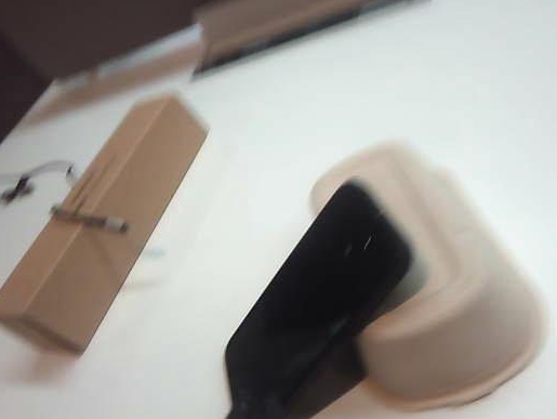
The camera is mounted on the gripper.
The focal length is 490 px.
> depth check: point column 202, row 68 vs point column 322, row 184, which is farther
point column 202, row 68
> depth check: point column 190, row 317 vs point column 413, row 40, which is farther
point column 413, row 40
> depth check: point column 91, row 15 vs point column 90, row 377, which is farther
point column 91, row 15
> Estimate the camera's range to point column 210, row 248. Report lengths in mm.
455 mm
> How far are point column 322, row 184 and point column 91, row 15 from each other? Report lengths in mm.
703 mm
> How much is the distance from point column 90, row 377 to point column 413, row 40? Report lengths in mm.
448 mm
